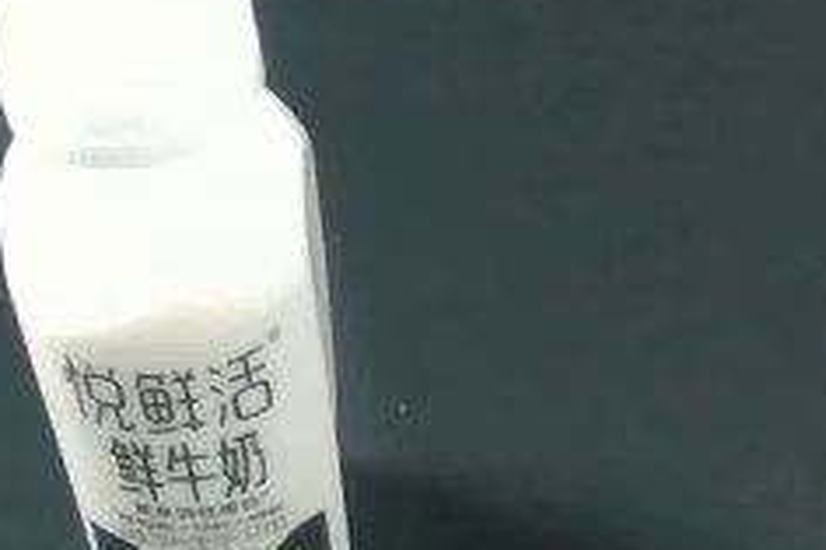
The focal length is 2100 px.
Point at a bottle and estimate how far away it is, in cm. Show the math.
Position in the image: (159, 187)
Edges: (16, 308), (322, 272)
Apparent size = √((322 − 16)² + (308 − 272)²) = 308 px
Real size ≈ 5.2 cm
Depth = focal length × real size ÷ apparent size = 2100 × 5.2 ÷ 308 = 35.5 cm
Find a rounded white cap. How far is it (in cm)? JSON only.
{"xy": [120, 26], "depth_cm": 32.8}
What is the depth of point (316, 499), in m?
0.392
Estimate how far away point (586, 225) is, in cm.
49.6
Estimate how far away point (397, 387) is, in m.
0.468
